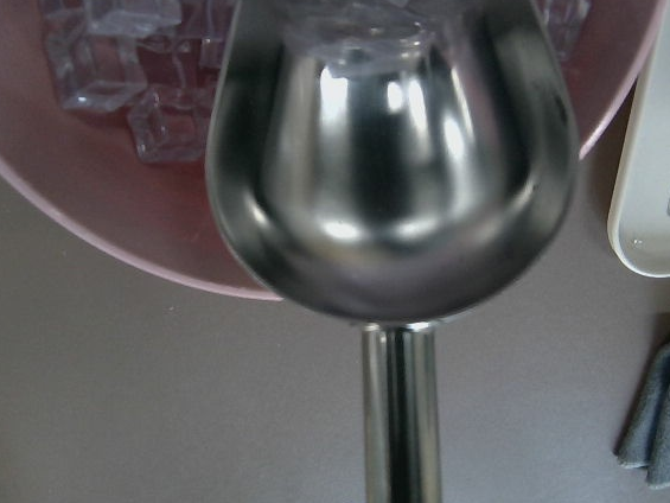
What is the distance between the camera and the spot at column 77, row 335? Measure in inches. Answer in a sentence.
The distance between the lens and the spot at column 77, row 335 is 11.2 in.
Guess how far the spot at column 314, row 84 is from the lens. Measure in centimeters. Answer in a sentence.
From where the picture was taken, the spot at column 314, row 84 is about 12.5 cm away.
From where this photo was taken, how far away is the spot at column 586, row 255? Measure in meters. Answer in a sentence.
From the viewpoint of this photo, the spot at column 586, row 255 is 0.288 m away.
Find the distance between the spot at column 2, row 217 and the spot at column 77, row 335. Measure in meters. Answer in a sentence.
The estimated distance from the spot at column 77, row 335 to the spot at column 2, row 217 is 0.069 m.
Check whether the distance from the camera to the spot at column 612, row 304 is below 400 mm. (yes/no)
Yes.
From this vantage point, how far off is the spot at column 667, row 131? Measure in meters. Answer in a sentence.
In this image, the depth of the spot at column 667, row 131 is roughly 0.259 m.
